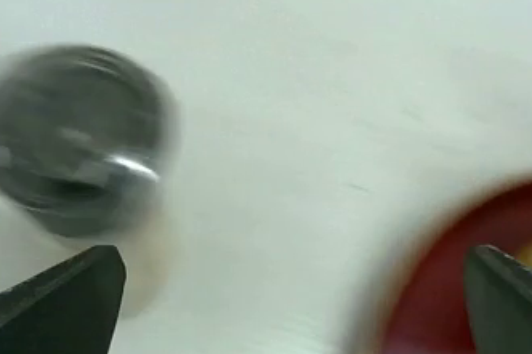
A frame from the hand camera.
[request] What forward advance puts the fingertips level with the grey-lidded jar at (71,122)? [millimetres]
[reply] 60 millimetres.
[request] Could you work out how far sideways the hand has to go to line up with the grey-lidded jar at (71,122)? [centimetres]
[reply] Left: 7.1 centimetres.
